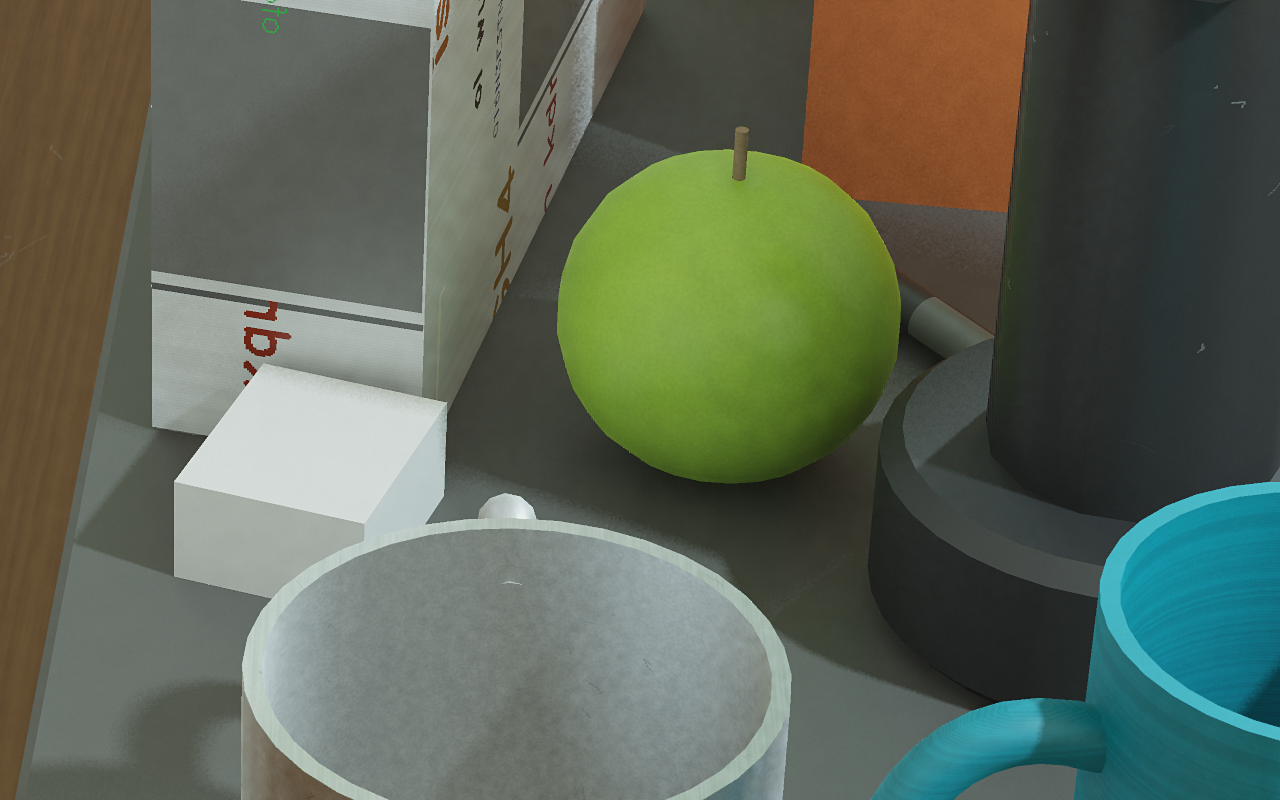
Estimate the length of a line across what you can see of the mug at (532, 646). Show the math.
Real span ≈ 8.3 cm
Endpoints: (246, 646), (783, 646)
Span in pixels = 783 − 246 = 537 px
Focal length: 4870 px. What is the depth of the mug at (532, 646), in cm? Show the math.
Distance from the camera = focal length × real span / span in pixels = 4870 × 8.3 / 537 = 75.3 cm
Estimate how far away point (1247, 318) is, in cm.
84.1
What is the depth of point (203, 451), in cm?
89.0
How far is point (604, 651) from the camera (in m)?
0.78
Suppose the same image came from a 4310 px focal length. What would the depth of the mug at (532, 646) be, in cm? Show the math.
Distance from the camera = focal length × real span / span in pixels = 4310 × 8.3 / 537 = 66.6 cm
